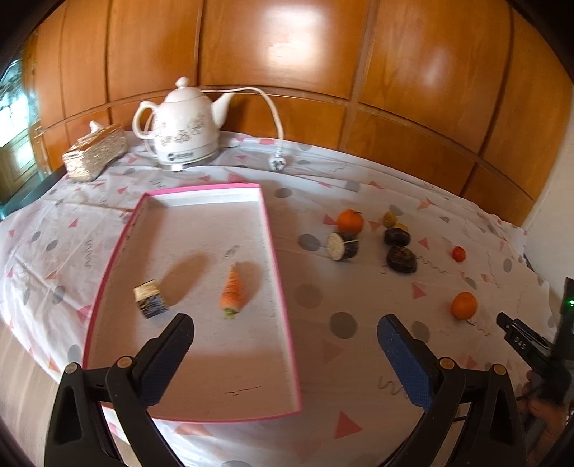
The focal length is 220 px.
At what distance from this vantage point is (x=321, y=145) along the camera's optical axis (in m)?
0.49

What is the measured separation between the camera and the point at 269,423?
0.453 feet

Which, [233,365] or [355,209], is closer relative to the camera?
[233,365]

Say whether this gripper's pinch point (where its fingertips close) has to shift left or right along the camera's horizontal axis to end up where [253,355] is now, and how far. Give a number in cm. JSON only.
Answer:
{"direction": "left", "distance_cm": 2.7}

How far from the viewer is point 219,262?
0.24 m

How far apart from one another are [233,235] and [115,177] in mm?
369

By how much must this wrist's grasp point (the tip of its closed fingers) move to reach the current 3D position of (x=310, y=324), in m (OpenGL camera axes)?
(0.026, -0.038, -0.078)

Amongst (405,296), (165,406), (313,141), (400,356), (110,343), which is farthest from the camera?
(313,141)

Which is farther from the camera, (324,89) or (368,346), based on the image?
(324,89)

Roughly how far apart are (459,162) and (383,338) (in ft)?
1.95

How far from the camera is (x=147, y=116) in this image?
0.48 m

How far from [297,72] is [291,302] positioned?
1.551ft

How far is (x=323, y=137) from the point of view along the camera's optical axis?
476 mm

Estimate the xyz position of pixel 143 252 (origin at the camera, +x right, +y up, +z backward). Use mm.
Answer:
(-181, -3, -241)

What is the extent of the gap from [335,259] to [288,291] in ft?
0.25

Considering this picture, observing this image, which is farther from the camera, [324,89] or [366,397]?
[324,89]

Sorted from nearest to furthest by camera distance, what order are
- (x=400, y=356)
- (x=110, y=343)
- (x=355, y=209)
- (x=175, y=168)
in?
(x=400, y=356), (x=110, y=343), (x=355, y=209), (x=175, y=168)

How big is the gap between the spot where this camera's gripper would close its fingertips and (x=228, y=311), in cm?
8.3

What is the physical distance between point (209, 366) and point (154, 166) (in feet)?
1.45

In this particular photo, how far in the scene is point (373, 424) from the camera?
139 millimetres

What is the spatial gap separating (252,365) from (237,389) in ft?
0.09

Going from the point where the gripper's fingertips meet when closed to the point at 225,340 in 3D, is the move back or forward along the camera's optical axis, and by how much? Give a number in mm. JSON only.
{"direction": "forward", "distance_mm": 53}

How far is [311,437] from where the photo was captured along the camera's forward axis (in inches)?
5.18

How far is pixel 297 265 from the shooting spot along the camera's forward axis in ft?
0.85

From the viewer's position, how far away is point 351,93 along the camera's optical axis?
390mm

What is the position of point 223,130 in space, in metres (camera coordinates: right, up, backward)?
(-0.160, 0.310, -0.497)

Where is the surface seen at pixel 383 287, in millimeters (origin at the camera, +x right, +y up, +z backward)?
(124, -47, -255)
